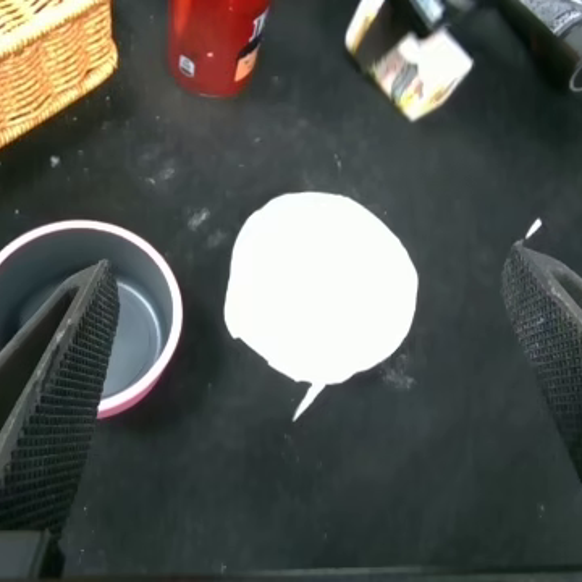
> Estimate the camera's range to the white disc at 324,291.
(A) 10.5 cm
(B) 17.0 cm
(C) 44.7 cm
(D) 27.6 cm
D
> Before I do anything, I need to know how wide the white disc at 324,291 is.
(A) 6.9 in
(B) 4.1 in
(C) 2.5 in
B
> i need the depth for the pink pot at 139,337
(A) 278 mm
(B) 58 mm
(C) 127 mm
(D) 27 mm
A
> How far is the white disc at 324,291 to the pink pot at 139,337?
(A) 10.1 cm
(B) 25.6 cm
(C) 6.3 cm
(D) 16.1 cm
A
